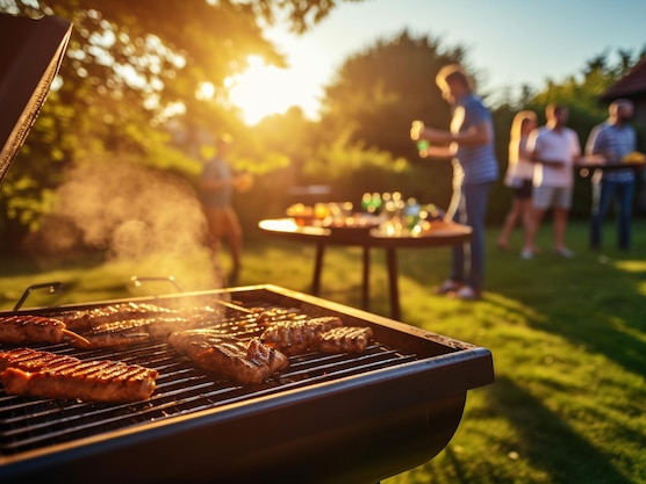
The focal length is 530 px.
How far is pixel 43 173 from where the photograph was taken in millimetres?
9637

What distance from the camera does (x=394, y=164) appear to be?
53.6 feet

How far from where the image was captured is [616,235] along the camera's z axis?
13433 millimetres

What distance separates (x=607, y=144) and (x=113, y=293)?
9.23 m

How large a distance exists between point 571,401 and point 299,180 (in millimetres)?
11812

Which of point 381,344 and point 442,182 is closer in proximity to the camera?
point 381,344

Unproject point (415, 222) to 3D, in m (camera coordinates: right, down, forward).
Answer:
(0.91, -0.19, 5.25)

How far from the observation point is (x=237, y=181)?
326 inches

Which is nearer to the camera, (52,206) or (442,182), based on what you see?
(52,206)

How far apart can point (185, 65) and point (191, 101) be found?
25.7 inches

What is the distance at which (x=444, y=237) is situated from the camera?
441 cm

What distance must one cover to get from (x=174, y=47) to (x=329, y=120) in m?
21.1

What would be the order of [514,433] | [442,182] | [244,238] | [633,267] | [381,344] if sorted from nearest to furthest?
[381,344], [514,433], [633,267], [244,238], [442,182]

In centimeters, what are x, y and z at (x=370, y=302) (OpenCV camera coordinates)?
(61, 78, 688)

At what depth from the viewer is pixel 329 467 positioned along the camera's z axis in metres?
1.59

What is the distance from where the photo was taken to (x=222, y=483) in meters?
1.38

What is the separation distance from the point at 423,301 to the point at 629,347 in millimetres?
2392

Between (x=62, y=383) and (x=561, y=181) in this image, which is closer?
(x=62, y=383)

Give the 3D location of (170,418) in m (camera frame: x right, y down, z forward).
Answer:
(-0.37, 0.43, 1.30)

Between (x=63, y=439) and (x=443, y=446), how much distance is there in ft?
4.07

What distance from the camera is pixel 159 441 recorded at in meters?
1.22

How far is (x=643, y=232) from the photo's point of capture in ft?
45.9

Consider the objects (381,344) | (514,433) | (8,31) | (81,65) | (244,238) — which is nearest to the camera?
(8,31)
